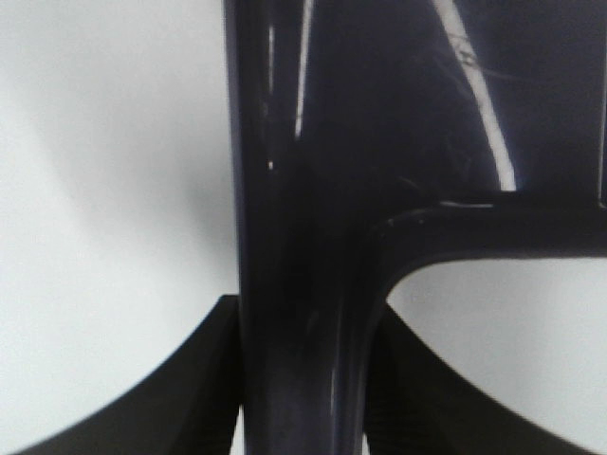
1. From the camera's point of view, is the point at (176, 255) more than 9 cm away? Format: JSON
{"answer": true}
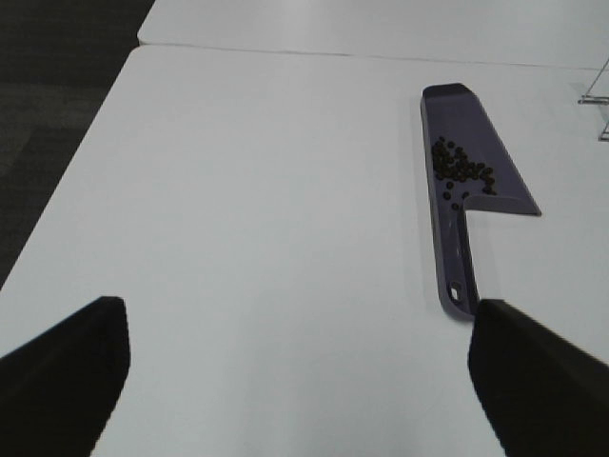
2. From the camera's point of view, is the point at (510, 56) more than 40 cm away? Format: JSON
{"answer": true}
